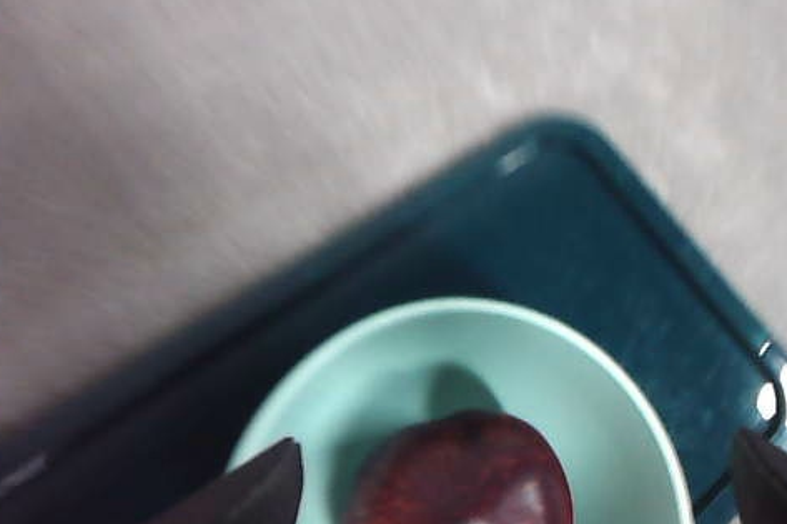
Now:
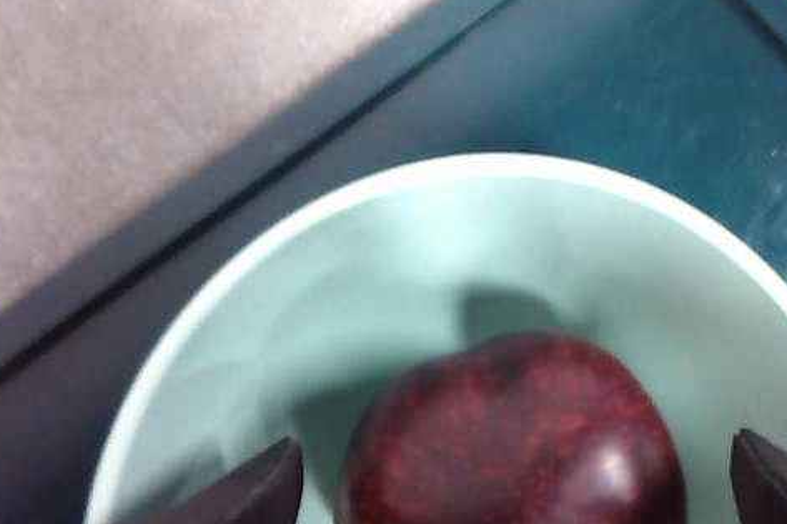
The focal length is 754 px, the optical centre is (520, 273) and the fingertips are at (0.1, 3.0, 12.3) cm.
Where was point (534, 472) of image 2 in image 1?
[485, 492]
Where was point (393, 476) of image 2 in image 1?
[401, 489]
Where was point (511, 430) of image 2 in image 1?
[473, 465]
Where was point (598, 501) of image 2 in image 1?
[522, 510]
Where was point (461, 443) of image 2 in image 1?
[444, 470]
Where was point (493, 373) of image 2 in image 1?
[462, 432]
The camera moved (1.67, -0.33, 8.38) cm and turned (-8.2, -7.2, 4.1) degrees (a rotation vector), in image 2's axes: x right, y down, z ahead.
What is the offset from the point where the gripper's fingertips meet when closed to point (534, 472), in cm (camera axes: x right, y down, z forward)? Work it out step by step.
Match in image 1: (485, 492)
Lens distortion: small
Without the rotation = (485, 492) rotated by (8.2, 7.2, -4.1) degrees = (591, 378)
Shift in y = 378 − 472 = -94 px
Pixels from centre = 378 − 273 = 105 px
Depth = (focal length × move down − pixels from centre × move ahead) ÷ shift = (754 × (-0.33) − 105 × 8.38) ÷ (-94) = (-248.82 − 879.9) ÷ (-94) = -1128.72 ÷ (-94) = 12.0 cm
Right of the camera = (x − centre x) × depth ÷ focal length = (534 − 520) × 12.0 ÷ 754 = 0.2 cm
Down from the camera = (y − centre y) × depth ÷ focal length = (472 − 273) × 12.0 ÷ 754 = 3.2 cm
From the fingertips = (right, down, depth) − fingertips = (0.2, 3.2, 12.0) − (0.1, 3.0, 12.3) = (0.1, 0.2, -0.3) cm
Would the fingertips close on that exact spot? yes
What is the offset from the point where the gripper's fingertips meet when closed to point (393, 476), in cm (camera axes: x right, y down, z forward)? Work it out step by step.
Match in image 1: (401, 489)
Lens distortion: small
Without the rotation = (401, 489) rotated by (8.2, 7.2, -4.1) degrees = (510, 379)
Shift in x = 510 − 393 = 117 px
Pixels from centre = 510 − 520 = -10 px
Depth = (focal length × move right − pixels from centre × move ahead) ÷ shift = (754 × 1.67 − (-10) × 8.38) ÷ 117 = (1259.18 − (-83.8)) ÷ 117 = 1342.98 ÷ 117 = 11.5 cm
Right of the camera = (x − centre x) × depth ÷ focal length = (393 − 520) × 11.5 ÷ 754 = -1.9 cm
Down from the camera = (y − centre y) × depth ÷ focal length = (476 − 273) × 11.5 ÷ 754 = 3.1 cm
From the fingertips = (right, down, depth) − fingertips = (-1.9, 3.1, 11.5) − (0.1, 3.0, 12.3) = (-2.0, 0.1, -0.8) cm
Would the fingertips close on that exact spot? maybe
